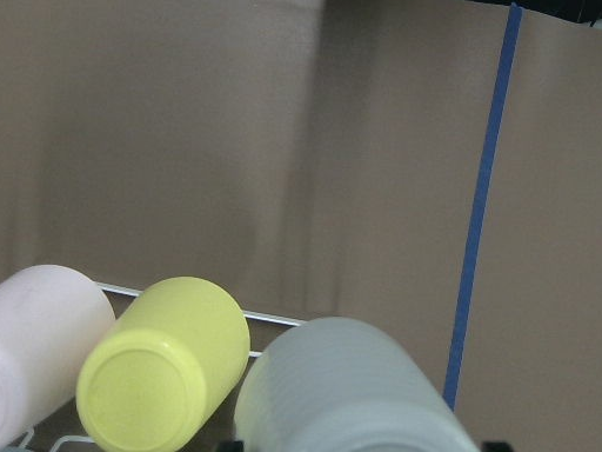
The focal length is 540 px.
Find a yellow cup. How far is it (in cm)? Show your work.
Pixel: (171, 358)
Edge pixels: (113, 328), (213, 410)
Span in the image = sqrt((213 - 113)^2 + (410 - 328)^2) = 129 px
True span: about 5.8 cm
Distance from the camera = focal length * true span / span in the image = 540 * 5.8 / 129 = 24.3 cm
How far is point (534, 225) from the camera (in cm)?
42.1
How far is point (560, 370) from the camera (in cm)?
41.6
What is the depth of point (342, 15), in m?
0.42
